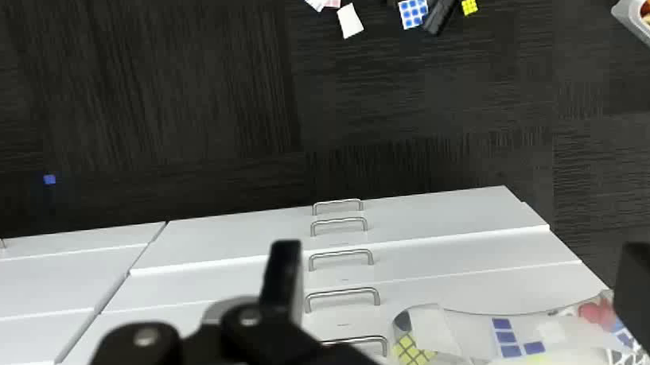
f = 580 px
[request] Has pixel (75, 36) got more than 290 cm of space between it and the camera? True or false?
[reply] False
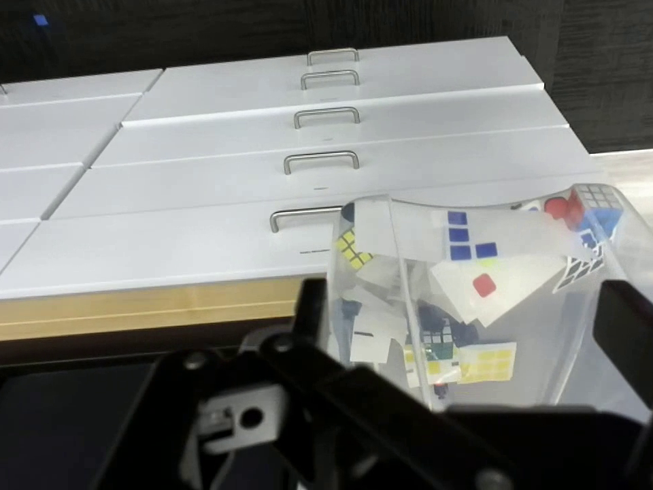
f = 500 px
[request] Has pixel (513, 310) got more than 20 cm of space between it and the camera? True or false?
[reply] True
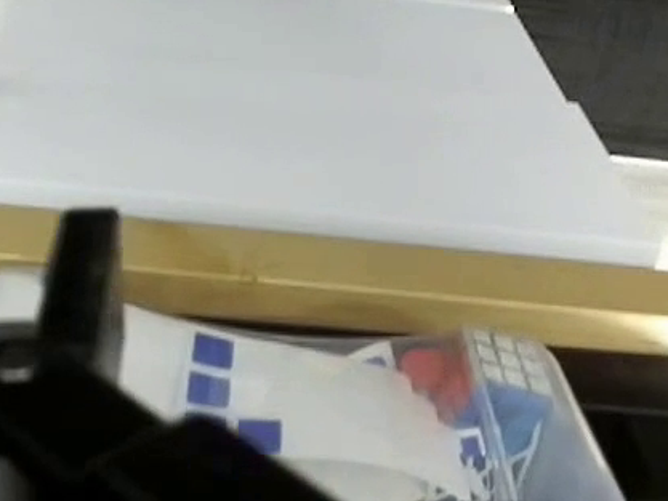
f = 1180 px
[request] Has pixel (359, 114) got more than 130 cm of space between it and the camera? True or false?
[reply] False
